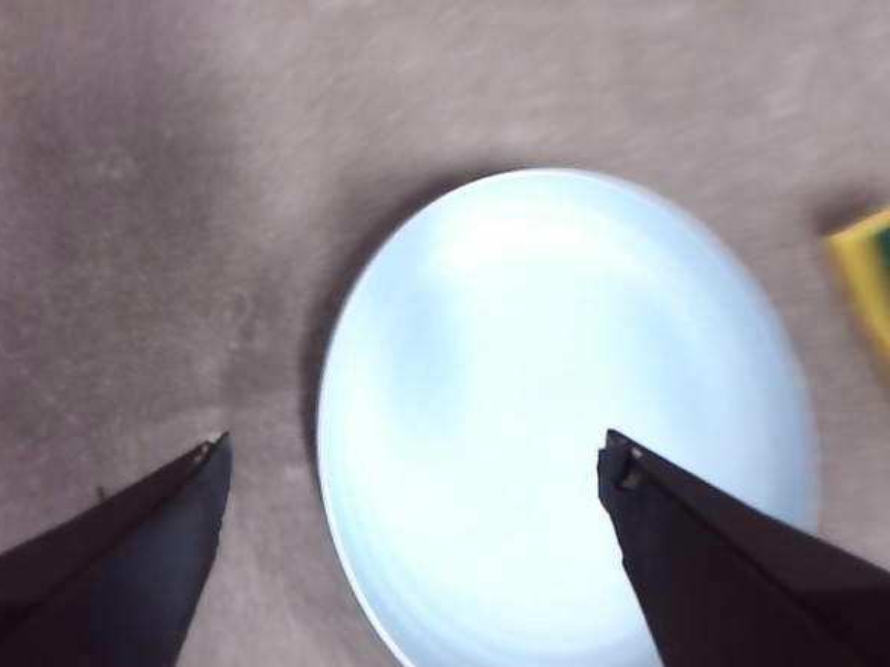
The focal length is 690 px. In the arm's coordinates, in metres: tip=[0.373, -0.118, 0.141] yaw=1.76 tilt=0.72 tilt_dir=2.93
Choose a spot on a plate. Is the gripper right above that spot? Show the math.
Plate: at (564, 423)
Going straight down, the gripper lands at: (302, 503)
Offset right in the image ≈ 0.103 m
Offset up in the image ≈ 0.031 m
Image right, in the arm's axes = (cos(yaw), sin(yaw)) = (cos(1.76), sin(1.76)) = (-0.188, 0.982)
Image up, in the arm's axes = (-sin(yaw), cos(yaw)) = (-0.982, -0.188)
Move = offset right · image right + offset up · image up = 0.103 · (-0.188, 0.982) + 0.031 · (-0.982, -0.188) = (-0.050, 0.095) m
New position = tip + move = (0.373, -0.118) + (-0.050, 0.095) = (0.323, -0.023) m
Distance to move = √((-0.050)² + 0.095²) = 0.107 m
Lined up (within 0.02 m)? 0.107 ≥ 0.02, so no
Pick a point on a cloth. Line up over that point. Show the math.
Cloth: at (868, 276)
Going straight down, the gripper lands at: (302, 503)
Offset right in the image ≈ 0.261 m
Offset up in the image ≈ 0.105 m
Image right, in the arm's axes = (cos(yaw), sin(yaw)) = (cos(1.76), sin(1.76)) = (-0.188, 0.982)
Image up, in the arm's axes = (-sin(yaw), cos(yaw)) = (-0.982, -0.188)
Move = offset right · image right + offset up · image up = 0.261 · (-0.188, 0.982) + 0.105 · (-0.982, -0.188) = (-0.152, 0.237) m
New position = tip + move = (0.373, -0.118) + (-0.152, 0.237) = (0.221, 0.119) m
Distance to move = √((-0.152)² + 0.237²) = 0.282 m
Already lined up (within 0.02 m)? 0.282 ≥ 0.02, so no
